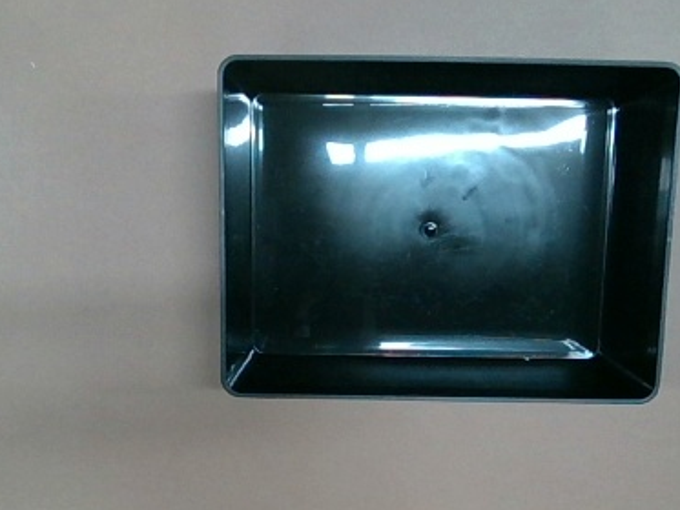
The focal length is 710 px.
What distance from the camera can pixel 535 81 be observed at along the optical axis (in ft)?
1.774

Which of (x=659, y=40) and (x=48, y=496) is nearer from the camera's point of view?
(x=659, y=40)

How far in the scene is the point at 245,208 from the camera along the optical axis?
1.924 ft

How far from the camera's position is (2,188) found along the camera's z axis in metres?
0.606

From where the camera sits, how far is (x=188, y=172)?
23.68 inches

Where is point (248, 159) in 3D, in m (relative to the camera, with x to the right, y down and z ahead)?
(-0.076, -0.078, 0.593)

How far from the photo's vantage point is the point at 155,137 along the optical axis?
0.600 meters

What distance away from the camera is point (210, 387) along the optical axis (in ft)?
2.027

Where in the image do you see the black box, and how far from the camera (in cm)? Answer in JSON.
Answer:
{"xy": [638, 237], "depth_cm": 55.1}

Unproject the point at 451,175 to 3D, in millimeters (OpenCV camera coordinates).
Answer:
(93, -65, 597)

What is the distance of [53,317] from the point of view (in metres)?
0.615

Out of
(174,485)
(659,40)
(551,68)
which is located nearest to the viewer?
(551,68)

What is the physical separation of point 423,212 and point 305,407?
0.199 meters

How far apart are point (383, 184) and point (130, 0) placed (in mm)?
255

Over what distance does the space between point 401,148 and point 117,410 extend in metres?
0.339

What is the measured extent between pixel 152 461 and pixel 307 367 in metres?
0.175

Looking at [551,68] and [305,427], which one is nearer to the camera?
[551,68]

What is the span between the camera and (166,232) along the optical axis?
0.607 metres
